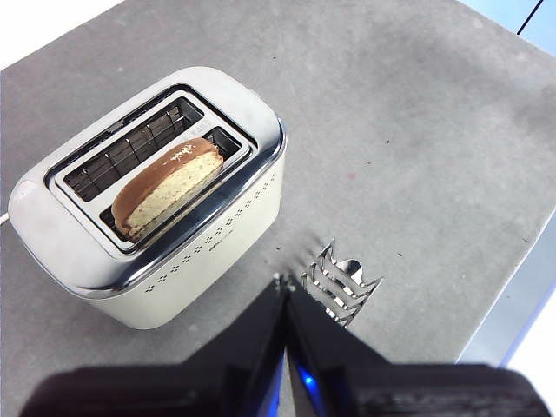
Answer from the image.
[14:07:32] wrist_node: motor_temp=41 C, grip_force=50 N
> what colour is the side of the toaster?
off-white
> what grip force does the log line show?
the log shows a grip force of 50 N.
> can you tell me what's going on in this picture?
a two-slot toaster sits on a grey surface with a piece of bread in one of its slots. next to it is a small shiny metal rack, and a black gripper reaches in from the bottom edge.
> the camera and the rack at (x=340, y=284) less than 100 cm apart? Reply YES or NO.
YES.
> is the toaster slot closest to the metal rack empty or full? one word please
full
